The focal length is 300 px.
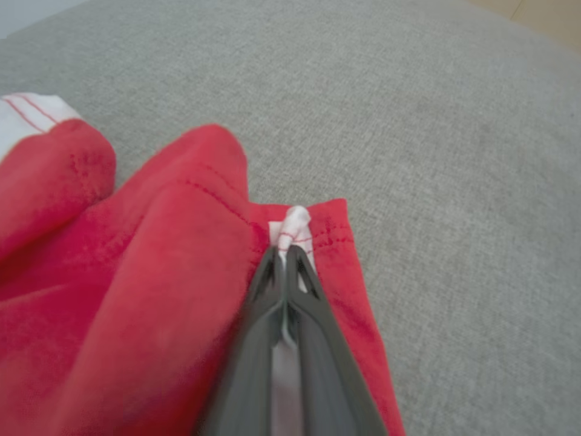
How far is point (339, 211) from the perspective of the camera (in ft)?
0.339

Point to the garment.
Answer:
(42, 291)

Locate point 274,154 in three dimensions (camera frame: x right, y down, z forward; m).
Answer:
(-0.007, -0.026, 0.122)

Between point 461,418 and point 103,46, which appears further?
point 103,46

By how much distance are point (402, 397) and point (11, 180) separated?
11.7 cm

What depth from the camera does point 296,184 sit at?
115 mm

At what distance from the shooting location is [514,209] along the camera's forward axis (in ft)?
0.434

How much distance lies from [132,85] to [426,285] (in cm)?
15.6

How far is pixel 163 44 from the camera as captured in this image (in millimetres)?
167

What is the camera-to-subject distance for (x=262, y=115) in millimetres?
136

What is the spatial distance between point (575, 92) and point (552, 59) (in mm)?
54

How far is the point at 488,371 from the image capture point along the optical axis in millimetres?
90

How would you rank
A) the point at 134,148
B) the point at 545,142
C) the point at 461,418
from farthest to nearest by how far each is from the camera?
the point at 545,142
the point at 134,148
the point at 461,418

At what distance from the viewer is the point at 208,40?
176 mm

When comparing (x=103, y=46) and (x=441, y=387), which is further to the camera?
(x=103, y=46)

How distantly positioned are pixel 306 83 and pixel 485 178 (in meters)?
0.098

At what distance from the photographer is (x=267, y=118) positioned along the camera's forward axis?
135 millimetres

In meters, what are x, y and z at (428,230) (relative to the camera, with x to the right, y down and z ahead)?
(0.051, 0.005, 0.114)
